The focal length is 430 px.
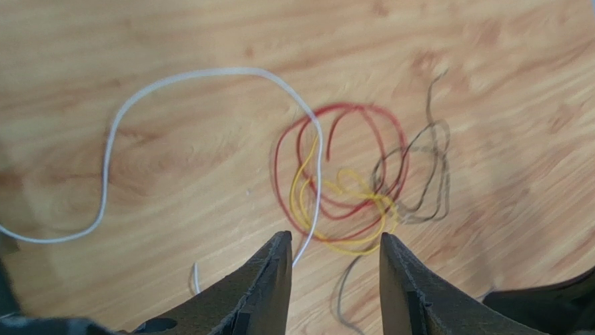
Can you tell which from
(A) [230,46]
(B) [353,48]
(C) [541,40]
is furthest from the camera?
(C) [541,40]

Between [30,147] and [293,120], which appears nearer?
[30,147]

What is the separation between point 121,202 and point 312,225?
150 millimetres

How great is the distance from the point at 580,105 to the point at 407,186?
337mm

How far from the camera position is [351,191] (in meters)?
0.393

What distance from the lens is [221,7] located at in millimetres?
354

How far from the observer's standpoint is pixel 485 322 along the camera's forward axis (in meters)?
0.071

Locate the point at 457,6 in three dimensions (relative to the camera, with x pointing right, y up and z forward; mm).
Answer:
(179, 179, 474)

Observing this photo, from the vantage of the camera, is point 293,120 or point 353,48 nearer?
point 293,120

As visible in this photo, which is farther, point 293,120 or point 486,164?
point 486,164

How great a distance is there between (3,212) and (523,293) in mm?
422

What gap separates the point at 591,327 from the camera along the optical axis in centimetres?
31.6

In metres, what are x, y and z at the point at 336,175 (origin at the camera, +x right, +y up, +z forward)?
(0.036, -0.008, 0.388)

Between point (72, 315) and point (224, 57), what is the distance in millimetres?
213

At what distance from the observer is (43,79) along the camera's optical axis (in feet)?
0.976

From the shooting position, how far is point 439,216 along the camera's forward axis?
439mm

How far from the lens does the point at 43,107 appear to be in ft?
0.971

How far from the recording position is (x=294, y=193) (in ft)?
1.210

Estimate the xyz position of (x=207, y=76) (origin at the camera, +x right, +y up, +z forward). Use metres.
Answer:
(-0.068, 0.070, 0.345)

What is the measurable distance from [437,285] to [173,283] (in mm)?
264

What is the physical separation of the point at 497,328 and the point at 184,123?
0.297 meters

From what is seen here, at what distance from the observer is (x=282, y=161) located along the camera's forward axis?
0.366 metres

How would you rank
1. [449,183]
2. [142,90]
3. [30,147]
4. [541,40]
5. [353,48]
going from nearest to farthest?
[30,147], [142,90], [353,48], [449,183], [541,40]
